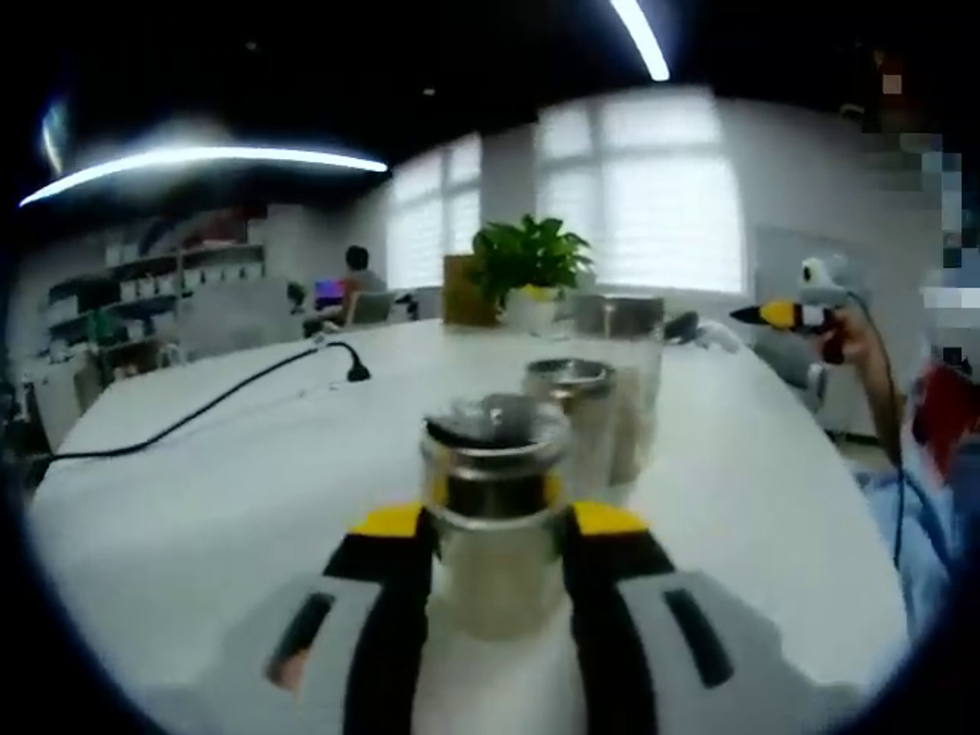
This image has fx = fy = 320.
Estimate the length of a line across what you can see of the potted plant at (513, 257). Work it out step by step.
Physical size: about 32.8 cm
Edges: (478, 231), (561, 292)
Size in pixels = sqrt((561 - 478)^2 + (292 - 231)^2) = 103 px
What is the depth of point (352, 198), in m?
4.409
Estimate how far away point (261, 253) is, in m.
3.566
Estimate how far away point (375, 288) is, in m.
2.446
